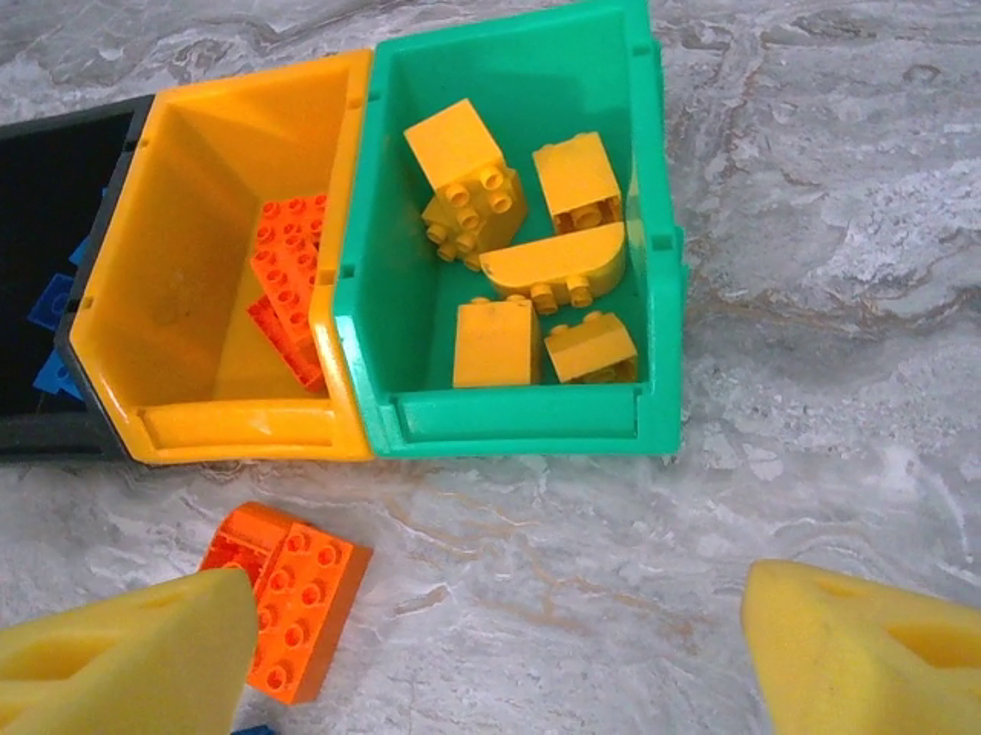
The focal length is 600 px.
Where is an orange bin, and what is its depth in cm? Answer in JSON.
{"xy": [189, 378], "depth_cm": 29.7}
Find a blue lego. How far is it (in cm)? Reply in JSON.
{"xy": [46, 313], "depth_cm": 33.9}
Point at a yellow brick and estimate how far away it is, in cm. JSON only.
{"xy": [580, 187], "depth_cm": 26.5}
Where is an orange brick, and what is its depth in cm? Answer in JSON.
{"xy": [314, 581], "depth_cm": 24.3}
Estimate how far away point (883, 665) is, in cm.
6.2
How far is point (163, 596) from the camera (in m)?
0.08
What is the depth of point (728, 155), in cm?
29.2
